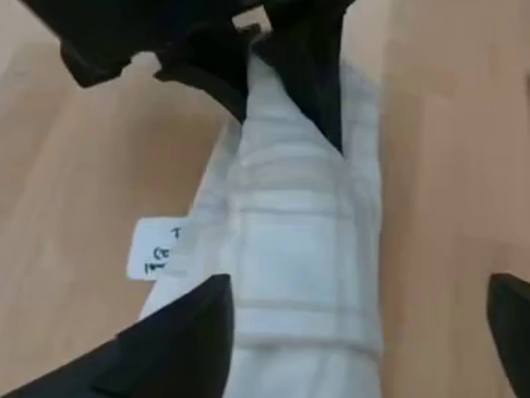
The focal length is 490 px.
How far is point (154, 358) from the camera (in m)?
0.07
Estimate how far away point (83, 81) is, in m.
0.24
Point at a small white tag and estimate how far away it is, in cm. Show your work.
Pixel: (162, 246)
Edges: (138, 280), (162, 218)
Apparent size = sqrt((162 - 138)^2 + (280 - 218)^2) = 66 px
True size ≈ 3.5 cm
Depth = focal length * true size / apparent size = 490 * 3.5 / 66 = 26.0 cm
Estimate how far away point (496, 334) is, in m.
0.10
